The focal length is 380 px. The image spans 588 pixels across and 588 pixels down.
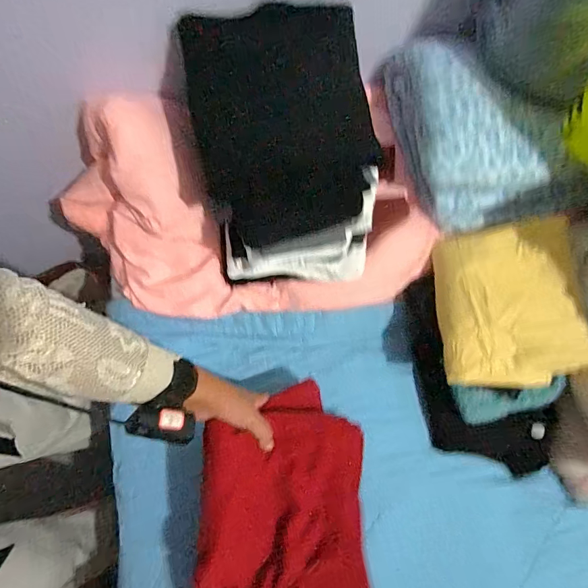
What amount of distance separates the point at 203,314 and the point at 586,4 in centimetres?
72.6

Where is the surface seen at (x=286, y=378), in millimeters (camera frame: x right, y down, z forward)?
(-13, 150, 663)

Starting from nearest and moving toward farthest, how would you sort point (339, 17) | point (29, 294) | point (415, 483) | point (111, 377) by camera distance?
point (29, 294) < point (111, 377) < point (339, 17) < point (415, 483)

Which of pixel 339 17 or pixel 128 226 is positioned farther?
pixel 128 226

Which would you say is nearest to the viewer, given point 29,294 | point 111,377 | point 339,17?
point 29,294

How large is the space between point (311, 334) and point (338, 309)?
6.8cm

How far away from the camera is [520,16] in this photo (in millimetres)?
576

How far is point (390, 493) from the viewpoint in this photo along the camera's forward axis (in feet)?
2.02

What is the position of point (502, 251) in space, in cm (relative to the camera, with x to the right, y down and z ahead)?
(31.5, -6.4, 57.4)

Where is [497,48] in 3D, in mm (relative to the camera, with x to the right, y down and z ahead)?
(314, -376, 598)

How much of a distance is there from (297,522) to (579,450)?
41.4cm

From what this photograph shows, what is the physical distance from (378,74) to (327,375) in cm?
56.7

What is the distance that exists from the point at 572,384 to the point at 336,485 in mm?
371

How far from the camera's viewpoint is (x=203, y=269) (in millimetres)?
691

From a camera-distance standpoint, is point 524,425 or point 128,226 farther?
point 128,226

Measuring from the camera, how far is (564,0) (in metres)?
0.54

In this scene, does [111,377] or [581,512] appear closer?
[111,377]

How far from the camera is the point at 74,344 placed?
0.35m

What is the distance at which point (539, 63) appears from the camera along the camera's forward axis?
1.851ft

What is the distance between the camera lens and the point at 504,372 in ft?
1.70

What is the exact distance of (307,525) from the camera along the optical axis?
0.50 meters

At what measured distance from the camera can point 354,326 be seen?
0.69 metres

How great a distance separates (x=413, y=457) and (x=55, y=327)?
0.56m
